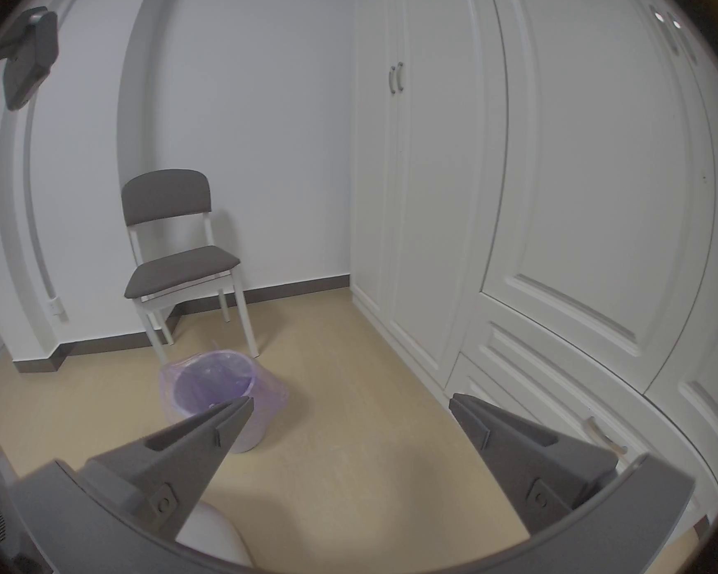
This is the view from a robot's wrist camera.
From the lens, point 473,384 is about 507 mm away.
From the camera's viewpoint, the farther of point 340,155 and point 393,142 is point 340,155.
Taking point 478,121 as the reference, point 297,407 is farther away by 266 mm.
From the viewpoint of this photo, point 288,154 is 998 mm away.
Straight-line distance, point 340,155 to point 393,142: 568 mm.
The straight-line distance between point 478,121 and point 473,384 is 645 mm.
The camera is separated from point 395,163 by 671 mm.
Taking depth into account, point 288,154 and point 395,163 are 660 mm apart.
